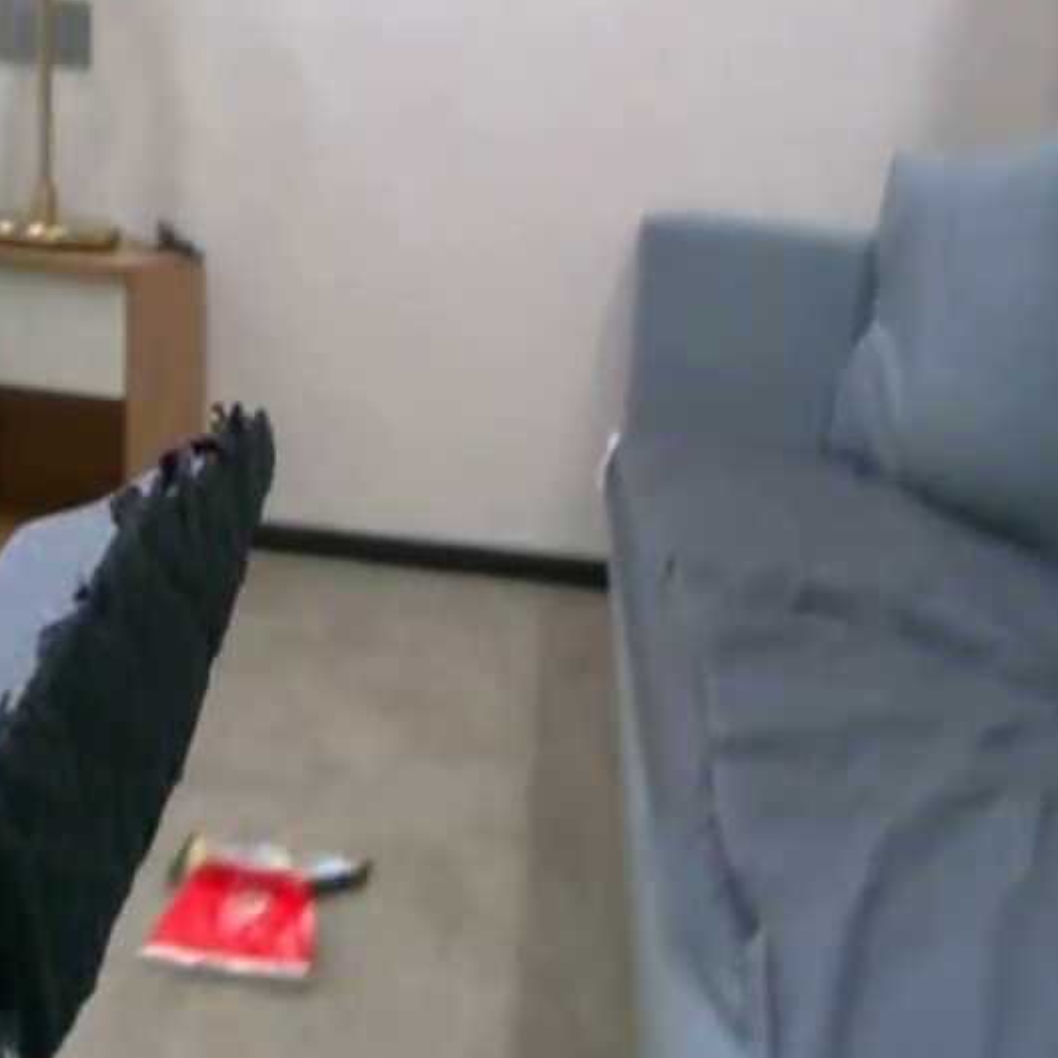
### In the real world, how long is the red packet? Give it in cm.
15.2 cm or so.

